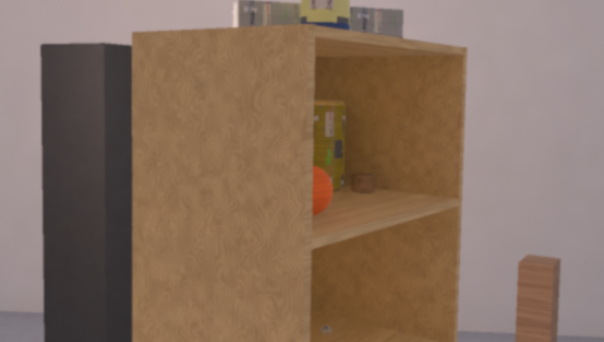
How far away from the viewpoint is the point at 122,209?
7.206 feet

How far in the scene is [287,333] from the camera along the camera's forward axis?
0.652 m

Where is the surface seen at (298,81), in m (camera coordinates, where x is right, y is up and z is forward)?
(-0.003, 0.081, 0.619)

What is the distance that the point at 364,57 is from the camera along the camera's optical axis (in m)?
0.954

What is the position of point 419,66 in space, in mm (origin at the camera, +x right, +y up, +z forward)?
(156, 139, 902)

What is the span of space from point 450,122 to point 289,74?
32.9cm

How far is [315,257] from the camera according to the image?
1037mm

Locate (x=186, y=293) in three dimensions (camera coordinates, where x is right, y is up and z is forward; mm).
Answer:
(-120, -127, 733)

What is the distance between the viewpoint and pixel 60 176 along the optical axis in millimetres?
2223

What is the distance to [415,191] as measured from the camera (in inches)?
36.28

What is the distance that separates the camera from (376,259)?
38.19 inches

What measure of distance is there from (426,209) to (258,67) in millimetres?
291

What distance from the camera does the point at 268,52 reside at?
638 millimetres

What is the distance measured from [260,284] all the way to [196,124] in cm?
17.4

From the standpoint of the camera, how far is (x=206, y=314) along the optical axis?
0.718 meters
